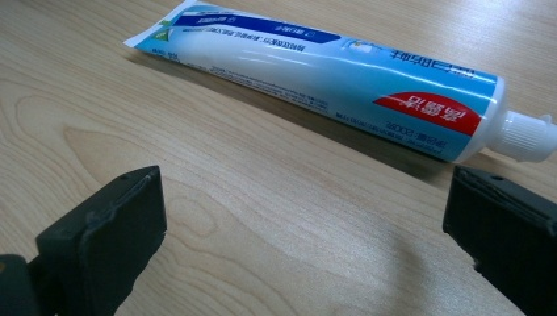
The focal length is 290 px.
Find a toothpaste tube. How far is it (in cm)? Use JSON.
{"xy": [426, 102], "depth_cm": 10.9}
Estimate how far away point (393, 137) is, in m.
0.12
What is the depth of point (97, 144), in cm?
14.3
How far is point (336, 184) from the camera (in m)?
0.13
